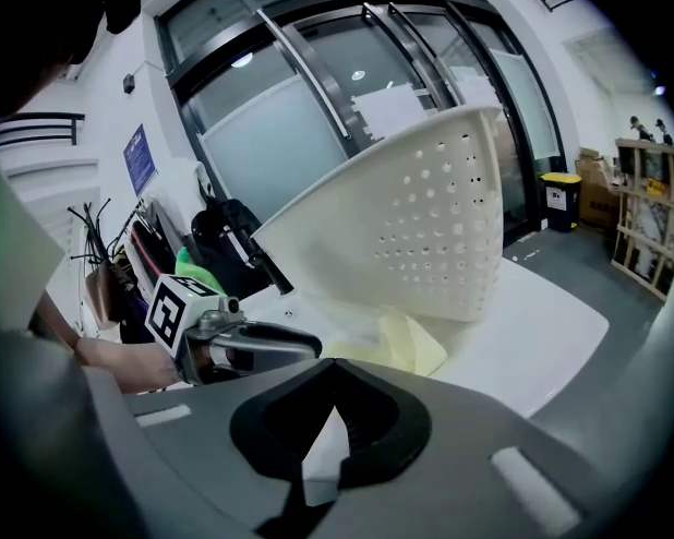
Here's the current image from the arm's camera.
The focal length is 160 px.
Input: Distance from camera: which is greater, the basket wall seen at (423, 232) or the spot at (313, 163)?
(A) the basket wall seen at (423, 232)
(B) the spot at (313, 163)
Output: (B)
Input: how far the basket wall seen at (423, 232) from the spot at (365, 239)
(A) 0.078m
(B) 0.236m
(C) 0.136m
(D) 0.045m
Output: (D)
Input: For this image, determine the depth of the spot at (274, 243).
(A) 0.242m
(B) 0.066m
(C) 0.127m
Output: (A)
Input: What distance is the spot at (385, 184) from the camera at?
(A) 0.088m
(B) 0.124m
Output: (A)
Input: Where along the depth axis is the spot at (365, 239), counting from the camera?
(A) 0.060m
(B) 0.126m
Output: (B)
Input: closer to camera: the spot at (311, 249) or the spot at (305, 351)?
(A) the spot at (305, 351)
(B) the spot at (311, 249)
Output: (A)
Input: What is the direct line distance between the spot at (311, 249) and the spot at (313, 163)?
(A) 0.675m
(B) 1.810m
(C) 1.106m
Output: (C)
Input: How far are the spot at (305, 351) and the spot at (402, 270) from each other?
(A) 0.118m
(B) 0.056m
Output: (A)
